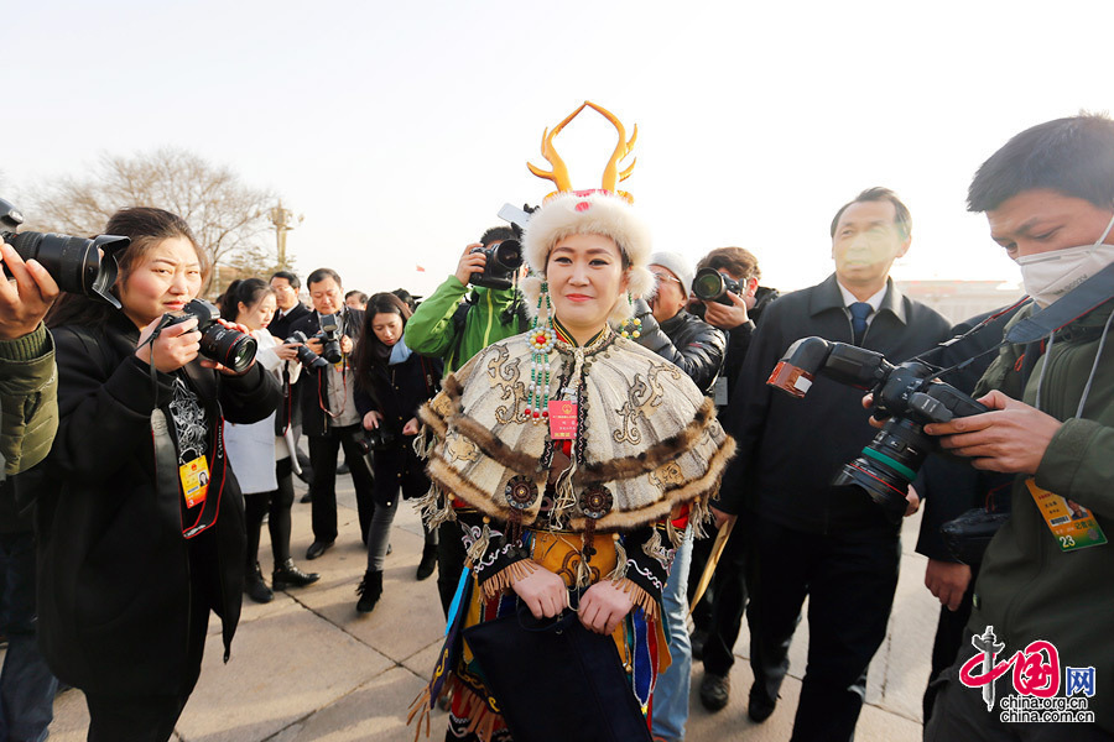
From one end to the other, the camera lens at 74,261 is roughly 0.15 metres.
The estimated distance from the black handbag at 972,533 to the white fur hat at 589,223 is 0.91 metres.
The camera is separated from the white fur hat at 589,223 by 1.30 metres.
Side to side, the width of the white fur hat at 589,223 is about 0.28 metres.
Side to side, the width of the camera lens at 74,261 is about 0.08 metres.
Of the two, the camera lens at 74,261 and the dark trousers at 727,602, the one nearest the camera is the camera lens.
